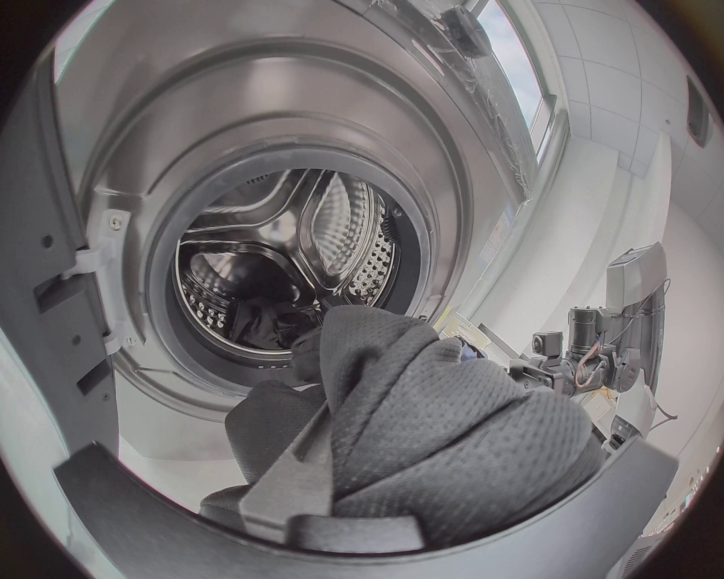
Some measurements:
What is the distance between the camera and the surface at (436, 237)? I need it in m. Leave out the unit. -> 0.228
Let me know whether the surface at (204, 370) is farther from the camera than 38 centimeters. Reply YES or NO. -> NO
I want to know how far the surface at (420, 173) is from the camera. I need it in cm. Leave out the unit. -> 17.0
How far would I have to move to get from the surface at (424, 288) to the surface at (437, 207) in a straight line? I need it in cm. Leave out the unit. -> 11.4
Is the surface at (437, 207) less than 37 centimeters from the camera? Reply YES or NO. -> YES
